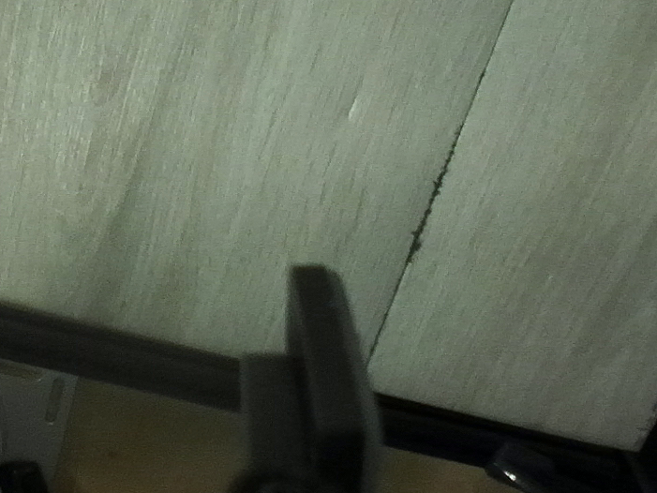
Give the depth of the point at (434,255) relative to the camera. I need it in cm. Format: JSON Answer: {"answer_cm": 51.8}
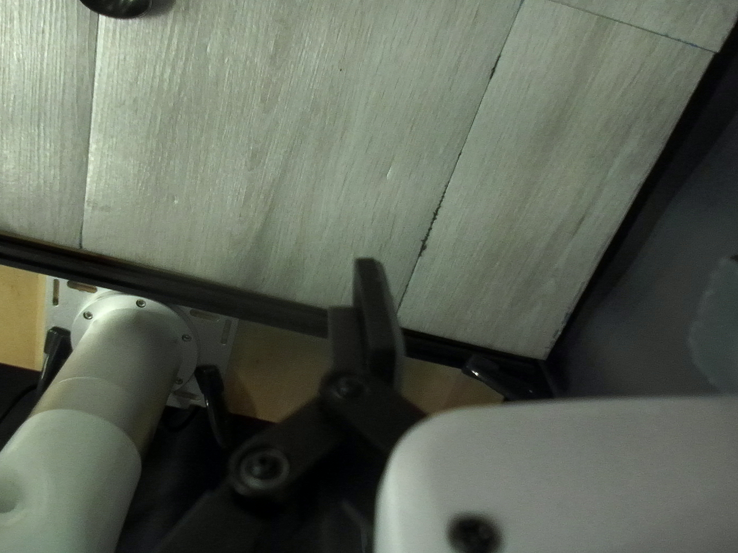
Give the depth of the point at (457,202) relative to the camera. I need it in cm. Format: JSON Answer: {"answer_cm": 49.5}
